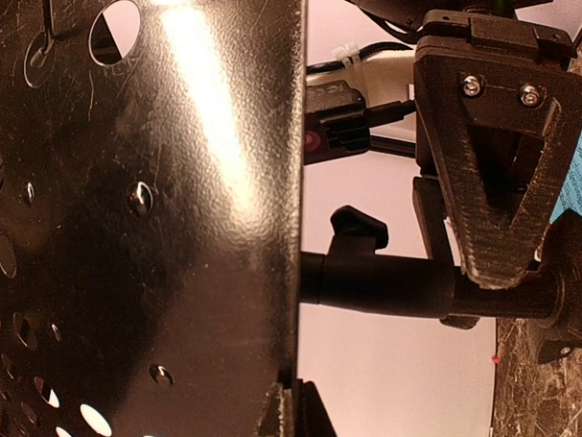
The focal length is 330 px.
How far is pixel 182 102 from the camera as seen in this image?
8.2 cm

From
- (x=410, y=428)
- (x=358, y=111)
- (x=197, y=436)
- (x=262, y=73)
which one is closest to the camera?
(x=262, y=73)

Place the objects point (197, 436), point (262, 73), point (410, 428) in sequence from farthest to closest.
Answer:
point (410, 428) → point (197, 436) → point (262, 73)

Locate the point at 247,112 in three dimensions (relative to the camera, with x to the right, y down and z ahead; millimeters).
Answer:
(-11, -26, 78)

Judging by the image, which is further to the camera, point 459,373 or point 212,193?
point 459,373

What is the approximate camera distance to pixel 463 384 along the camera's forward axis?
55.3 centimetres

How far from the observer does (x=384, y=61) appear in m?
0.143

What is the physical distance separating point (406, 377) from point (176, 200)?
2.075ft

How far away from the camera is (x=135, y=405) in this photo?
0.114m

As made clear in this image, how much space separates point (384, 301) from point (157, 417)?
0.103m

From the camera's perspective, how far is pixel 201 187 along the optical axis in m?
0.086

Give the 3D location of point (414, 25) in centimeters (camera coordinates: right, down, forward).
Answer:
(7.4, -11.5, 16.4)

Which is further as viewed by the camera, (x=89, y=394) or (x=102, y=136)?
(x=89, y=394)

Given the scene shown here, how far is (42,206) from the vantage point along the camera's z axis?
0.351ft

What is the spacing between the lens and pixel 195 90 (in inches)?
3.15

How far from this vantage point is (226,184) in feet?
0.273

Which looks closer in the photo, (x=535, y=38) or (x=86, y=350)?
(x=535, y=38)

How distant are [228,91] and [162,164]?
0.092 feet

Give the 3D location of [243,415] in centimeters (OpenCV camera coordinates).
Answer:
(-1.6, 6.6, 9.6)

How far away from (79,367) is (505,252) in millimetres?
174

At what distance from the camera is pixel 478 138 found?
100 millimetres

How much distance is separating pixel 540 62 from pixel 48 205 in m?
0.191
